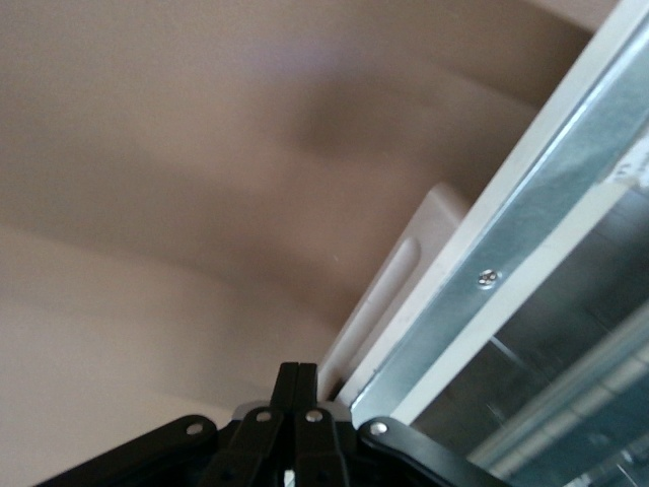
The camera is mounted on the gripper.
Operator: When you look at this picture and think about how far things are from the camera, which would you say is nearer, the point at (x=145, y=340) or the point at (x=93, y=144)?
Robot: point at (x=93, y=144)
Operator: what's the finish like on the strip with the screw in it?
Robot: smooth, shiny metallic
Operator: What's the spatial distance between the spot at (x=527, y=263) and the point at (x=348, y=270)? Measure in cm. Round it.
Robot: 12
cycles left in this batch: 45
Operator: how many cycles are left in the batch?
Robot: There are 45 cycles left in the batch.
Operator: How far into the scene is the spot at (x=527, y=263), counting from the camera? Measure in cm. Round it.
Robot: 12
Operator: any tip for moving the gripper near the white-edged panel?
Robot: go slowly, avoid scraping the edge
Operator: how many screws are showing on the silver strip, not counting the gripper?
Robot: There is one screw on the silver strip.
